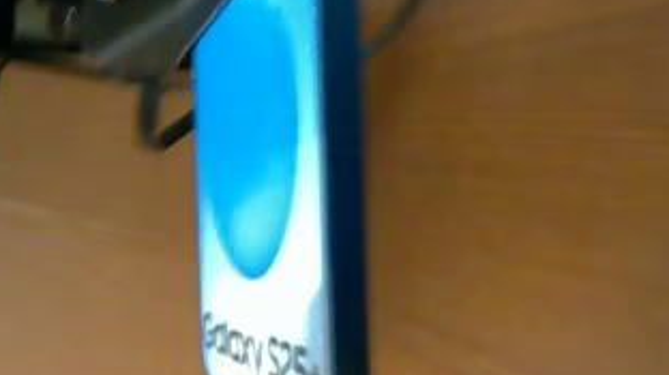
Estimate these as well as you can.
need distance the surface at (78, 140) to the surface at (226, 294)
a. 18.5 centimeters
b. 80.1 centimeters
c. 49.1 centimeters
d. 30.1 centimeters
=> b
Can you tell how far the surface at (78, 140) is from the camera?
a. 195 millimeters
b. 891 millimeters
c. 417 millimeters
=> b
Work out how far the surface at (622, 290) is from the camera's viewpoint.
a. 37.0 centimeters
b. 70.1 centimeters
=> a
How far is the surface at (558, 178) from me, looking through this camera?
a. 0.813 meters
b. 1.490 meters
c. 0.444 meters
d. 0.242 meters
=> c
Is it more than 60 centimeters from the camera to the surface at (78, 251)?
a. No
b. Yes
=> b
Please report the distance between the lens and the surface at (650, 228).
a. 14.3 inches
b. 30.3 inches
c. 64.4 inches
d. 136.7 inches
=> a
